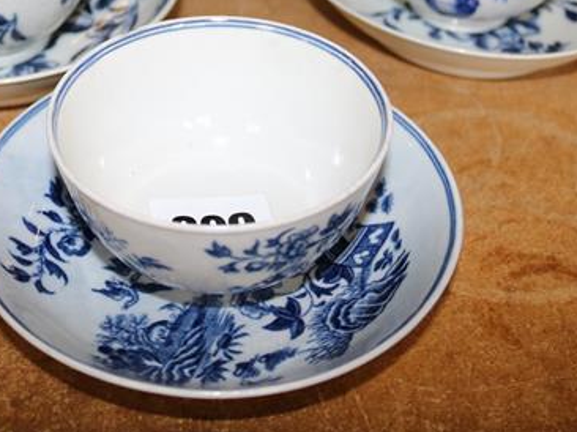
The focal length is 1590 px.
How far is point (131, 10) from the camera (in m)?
0.536
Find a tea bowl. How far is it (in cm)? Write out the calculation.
Position in the image: (218, 150)
Edges: (51, 150), (385, 147)
Span in pixels = √((385 − 51)² + (150 − 147)²) = 334 px
Actual span ≈ 9.5 cm
Distance from the camera = focal length × actual span / span in pixels = 1590 × 9.5 / 334 = 45.2 cm
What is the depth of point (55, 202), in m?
0.442
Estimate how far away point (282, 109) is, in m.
0.461
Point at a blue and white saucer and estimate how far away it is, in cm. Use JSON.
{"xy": [186, 325], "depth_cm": 41.6}
